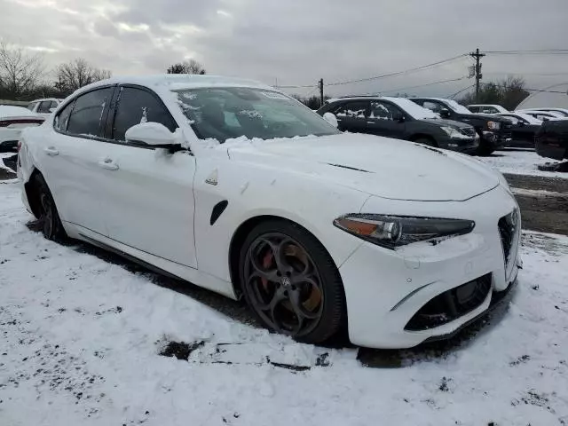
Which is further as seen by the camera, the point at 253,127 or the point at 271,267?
the point at 253,127

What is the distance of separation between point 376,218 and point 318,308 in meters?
0.60

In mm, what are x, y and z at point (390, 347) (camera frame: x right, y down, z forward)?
(507, 642, 2387)

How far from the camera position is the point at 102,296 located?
3355 mm

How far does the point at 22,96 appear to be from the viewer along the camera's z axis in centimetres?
4794

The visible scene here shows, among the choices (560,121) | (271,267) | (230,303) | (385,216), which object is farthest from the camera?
(560,121)

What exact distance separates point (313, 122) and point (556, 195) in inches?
202

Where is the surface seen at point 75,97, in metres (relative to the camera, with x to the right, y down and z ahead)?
(-1.87, -1.04, 4.50)

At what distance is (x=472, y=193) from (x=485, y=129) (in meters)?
11.0

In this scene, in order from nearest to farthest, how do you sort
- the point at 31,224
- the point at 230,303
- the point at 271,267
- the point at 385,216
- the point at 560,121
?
1. the point at 385,216
2. the point at 271,267
3. the point at 230,303
4. the point at 31,224
5. the point at 560,121

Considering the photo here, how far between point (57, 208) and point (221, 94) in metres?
1.91

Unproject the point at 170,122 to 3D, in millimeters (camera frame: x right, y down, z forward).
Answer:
(-755, -601, 3334)

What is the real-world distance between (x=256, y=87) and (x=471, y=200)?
2.21 meters

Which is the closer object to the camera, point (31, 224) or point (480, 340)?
point (480, 340)

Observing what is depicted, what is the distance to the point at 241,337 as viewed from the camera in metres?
2.79

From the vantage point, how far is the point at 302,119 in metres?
3.95

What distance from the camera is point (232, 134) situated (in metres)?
3.27

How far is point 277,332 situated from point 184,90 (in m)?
1.86

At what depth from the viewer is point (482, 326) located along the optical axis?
9.08 ft

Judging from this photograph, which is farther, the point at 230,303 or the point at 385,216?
the point at 230,303

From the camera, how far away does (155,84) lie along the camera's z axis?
11.9 ft

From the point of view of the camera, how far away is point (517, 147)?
593 inches

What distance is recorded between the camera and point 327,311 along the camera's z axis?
2.48m
